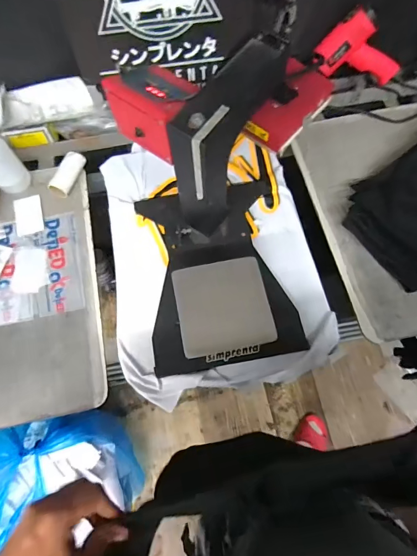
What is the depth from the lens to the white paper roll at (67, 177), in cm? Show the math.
Opposite edges: (80, 153), (56, 193)
True span parallel to the image plane ≈ 10.6 cm
Span in the image = √((80 - 56)² + (193 - 153)²) = 47 px
Focal length ≈ 340 px
Distance = focal length · true span / span in the image = 340 · 10.6 / 47 = 76.7 cm
